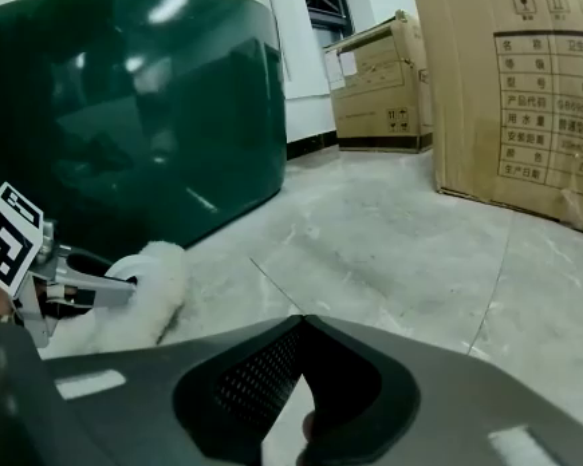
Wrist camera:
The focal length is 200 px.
### Depth of the spot at [319, 54] from the viewer in inches?
38

### Which is further into the scene, the spot at [272, 371] or the spot at [290, 63]?
spot at [290, 63]

### Which is at a greater distance from the camera, the spot at [252, 90] or the spot at [330, 27]?
spot at [330, 27]

### What is the depth value of the spot at [211, 50] in inches?
11

